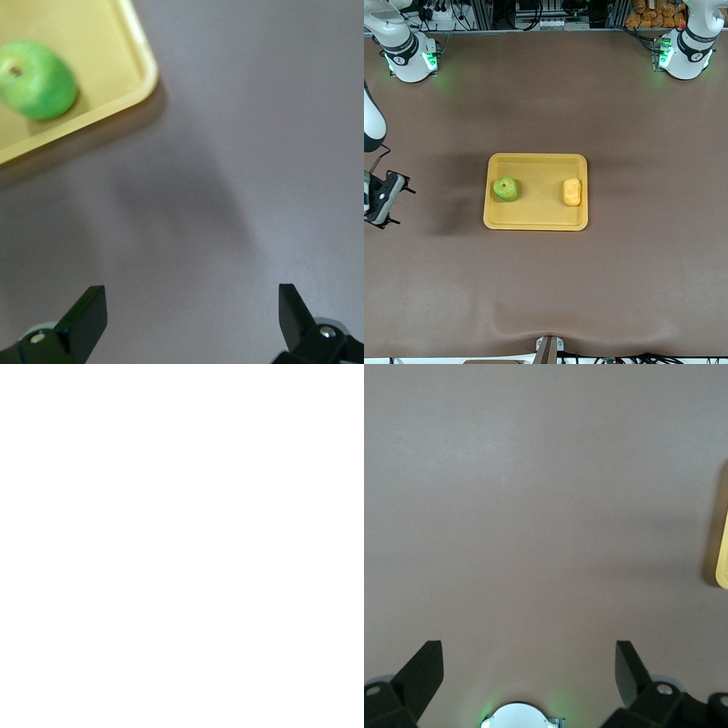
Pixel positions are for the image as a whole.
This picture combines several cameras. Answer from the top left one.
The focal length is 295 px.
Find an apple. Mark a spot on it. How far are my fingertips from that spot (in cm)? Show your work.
Where the fingertips would meet: at (192, 290), depth ≈ 16.4 cm
Apple: at (31, 79), depth ≈ 29.2 cm
Forward = object depth - fingertip depth = 29.2 - 16.4 = 12.8 cm
Right of the fingertips ≈ -17.1 cm
Down from the fingertips ≈ -16.4 cm
Straight-line distance = √(forward² + right² + down²) = √(12.8² + (-17.1)² + (-16.4)²) = 26.9 cm
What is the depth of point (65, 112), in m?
0.354
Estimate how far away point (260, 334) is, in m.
0.303
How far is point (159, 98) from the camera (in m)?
0.351
